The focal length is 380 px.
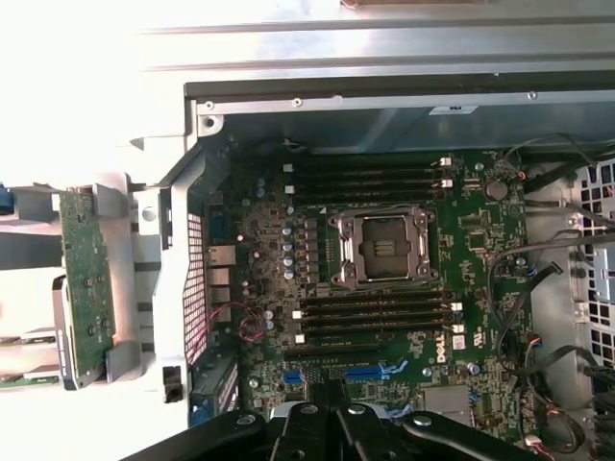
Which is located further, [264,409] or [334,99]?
[264,409]

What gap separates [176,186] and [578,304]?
0.394m

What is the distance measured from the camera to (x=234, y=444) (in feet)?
0.296

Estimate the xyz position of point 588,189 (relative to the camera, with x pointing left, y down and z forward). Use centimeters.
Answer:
(-27.7, -4.5, 36.7)

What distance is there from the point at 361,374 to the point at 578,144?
292 millimetres

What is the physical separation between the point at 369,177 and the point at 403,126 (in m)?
0.080

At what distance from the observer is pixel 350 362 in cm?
35.8

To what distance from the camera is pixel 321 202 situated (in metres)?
0.362

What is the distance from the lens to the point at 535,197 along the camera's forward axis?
1.260 feet

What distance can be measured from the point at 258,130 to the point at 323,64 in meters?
0.162

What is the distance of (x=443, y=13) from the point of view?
1.290 feet

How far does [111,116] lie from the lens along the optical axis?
38.0cm

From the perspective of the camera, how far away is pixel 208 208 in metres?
0.341

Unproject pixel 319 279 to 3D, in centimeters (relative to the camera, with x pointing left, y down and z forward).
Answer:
(-1.2, 4.3, 36.0)

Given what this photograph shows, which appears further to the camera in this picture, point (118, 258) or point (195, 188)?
point (118, 258)

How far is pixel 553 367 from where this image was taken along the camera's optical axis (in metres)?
0.374

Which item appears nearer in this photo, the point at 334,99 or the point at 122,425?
the point at 334,99
